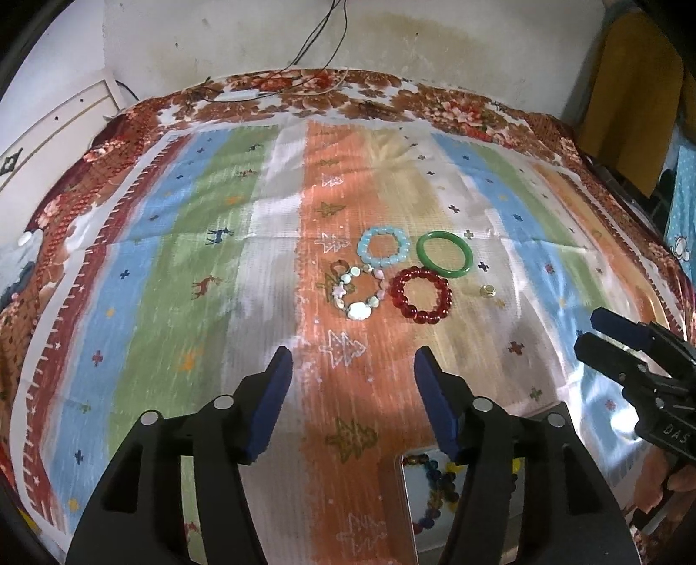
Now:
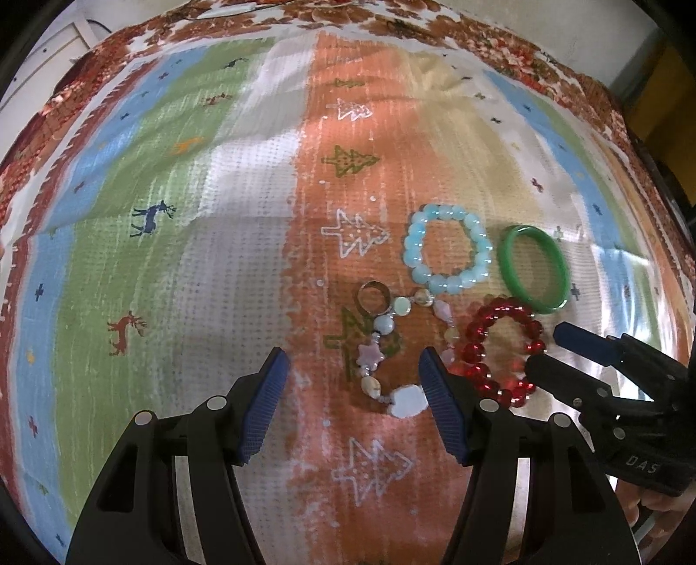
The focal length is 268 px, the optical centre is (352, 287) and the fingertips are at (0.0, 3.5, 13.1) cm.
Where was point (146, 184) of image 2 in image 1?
[214, 218]
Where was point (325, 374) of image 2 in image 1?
[316, 298]
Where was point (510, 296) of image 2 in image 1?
[422, 266]
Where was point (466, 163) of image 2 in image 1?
[399, 203]
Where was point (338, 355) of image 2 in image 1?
[322, 291]
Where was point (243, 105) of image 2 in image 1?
[265, 177]
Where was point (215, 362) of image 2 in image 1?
[261, 293]
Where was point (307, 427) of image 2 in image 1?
[306, 320]
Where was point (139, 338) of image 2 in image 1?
[216, 286]
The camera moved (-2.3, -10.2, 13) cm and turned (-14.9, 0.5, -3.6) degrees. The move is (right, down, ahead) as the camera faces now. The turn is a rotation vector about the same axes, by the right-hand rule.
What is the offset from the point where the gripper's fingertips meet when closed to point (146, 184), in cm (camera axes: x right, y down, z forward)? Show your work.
Same point in image 1: (214, 218)
Lens distortion: too large to triangulate
Depth ~ 14.9 cm
Right of the camera ~ -15.9 cm
Down from the camera ~ -7.9 cm
From the fingertips = (right, down, depth) - fingertips = (-15.9, -7.9, 14.9) - (0.0, 3.5, 13.1) = (-15.9, -11.4, 1.8) cm
Between the fingers? no
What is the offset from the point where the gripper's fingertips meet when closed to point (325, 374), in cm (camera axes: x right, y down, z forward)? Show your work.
Same point in image 1: (316, 298)
Lens distortion: small
Without the rotation = (316, 298) rotated by (14.9, -0.5, 3.6) degrees = (314, 225)
Disparity in y = 225 - 374 = -149 px
Pixels from centre = 225 - 287 = -62 px
Depth = (focal length * move down - pixels from centre * move ahead) / disparity = (268 * (-10.2) - (-62) * 13) / (-149) = (-2733.6 - (-806)) / (-149) = -1927.6 / (-149) = 12.9 cm
Right of the camera ~ -1.4 cm
Down from the camera ~ 4.4 cm
From the fingertips = (right, down, depth) - fingertips = (-1.4, 4.4, 12.9) - (0.0, 3.5, 13.1) = (-1.4, 0.9, -0.2) cm
Between the fingers? yes
